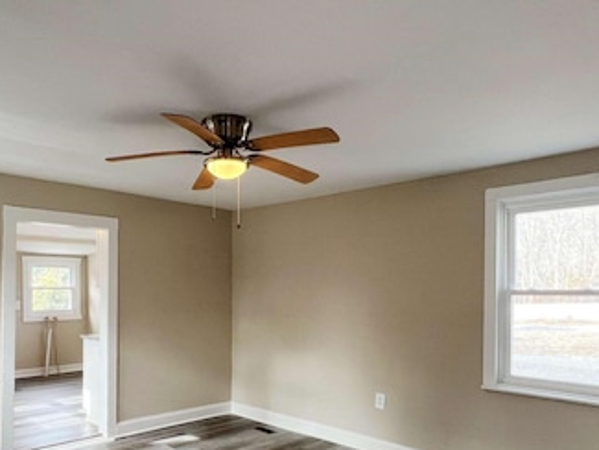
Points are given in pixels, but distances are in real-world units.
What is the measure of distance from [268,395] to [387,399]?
1446 mm

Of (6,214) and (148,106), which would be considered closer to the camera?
(148,106)

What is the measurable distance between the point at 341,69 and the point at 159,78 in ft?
2.62

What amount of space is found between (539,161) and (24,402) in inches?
231

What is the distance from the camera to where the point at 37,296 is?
24.8ft

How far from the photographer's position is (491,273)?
3649mm

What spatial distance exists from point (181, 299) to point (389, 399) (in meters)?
2.31

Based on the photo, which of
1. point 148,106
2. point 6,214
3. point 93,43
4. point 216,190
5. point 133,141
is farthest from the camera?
point 216,190

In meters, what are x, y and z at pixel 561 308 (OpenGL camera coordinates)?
(1.75, -0.60, -3.41)

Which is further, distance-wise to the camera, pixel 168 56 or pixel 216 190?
pixel 216 190

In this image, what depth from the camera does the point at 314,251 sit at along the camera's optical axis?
4.75m

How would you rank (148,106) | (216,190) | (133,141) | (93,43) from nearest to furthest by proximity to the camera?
(93,43) < (148,106) < (133,141) < (216,190)

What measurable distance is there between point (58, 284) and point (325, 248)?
5482mm

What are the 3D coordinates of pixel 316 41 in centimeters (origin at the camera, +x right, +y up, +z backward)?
(5, 67, -196)

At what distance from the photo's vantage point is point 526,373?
3.49 meters

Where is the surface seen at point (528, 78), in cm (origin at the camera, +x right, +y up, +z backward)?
(97, 61, -233)

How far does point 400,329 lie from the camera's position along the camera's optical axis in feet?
13.3

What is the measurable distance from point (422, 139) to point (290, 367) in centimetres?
270

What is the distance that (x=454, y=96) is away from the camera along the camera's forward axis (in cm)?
251

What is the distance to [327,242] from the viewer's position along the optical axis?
4665 millimetres

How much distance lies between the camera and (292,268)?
4.90 meters

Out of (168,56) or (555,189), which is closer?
(168,56)

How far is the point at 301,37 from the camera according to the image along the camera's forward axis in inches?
76.1
